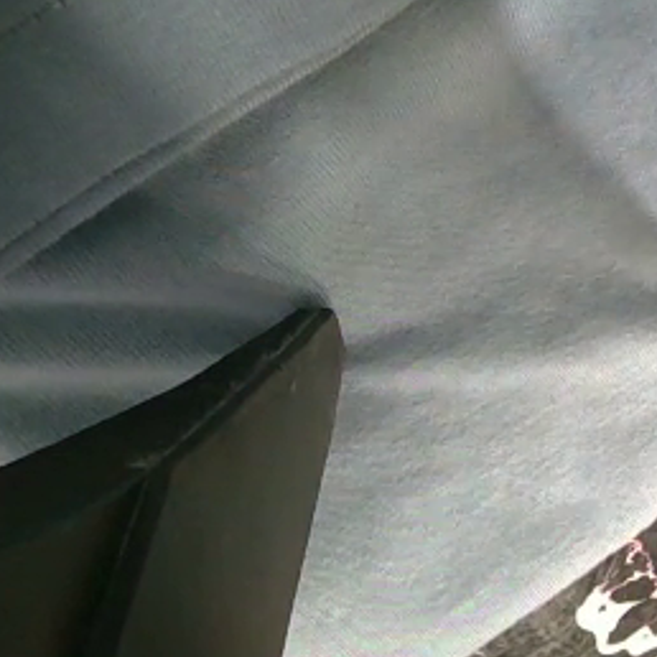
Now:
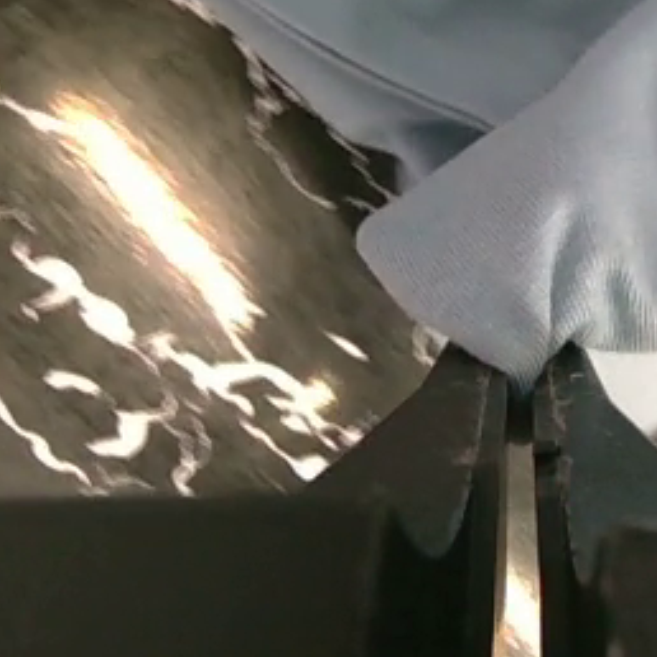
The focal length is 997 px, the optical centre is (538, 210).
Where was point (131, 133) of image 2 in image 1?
out of view
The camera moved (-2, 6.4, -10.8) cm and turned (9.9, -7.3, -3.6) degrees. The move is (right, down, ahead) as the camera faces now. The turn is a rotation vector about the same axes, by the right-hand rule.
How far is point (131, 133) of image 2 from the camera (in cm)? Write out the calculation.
In image 1: out of view, so can't triangulate
Estimated depth ≈ 23.2 cm
